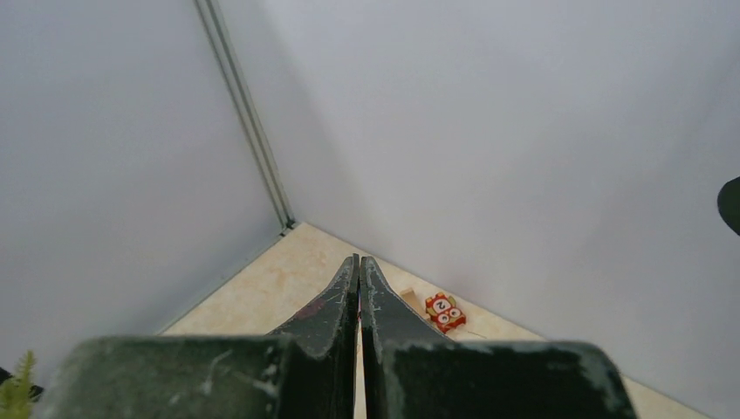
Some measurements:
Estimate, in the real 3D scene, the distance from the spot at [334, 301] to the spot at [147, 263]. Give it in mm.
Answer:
790 millimeters or so.
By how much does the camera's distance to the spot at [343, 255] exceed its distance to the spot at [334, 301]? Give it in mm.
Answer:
Approximately 742 millimeters.
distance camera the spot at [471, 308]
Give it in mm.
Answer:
It's 684 millimeters away.
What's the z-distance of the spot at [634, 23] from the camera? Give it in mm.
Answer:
The spot at [634, 23] sits about 329 millimeters away.
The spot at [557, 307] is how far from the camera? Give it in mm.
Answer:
Somewhere near 572 millimeters.
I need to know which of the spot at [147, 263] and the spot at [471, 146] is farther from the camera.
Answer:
I think the spot at [147, 263].
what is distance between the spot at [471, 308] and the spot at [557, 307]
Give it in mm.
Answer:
Straight line: 154 millimeters.
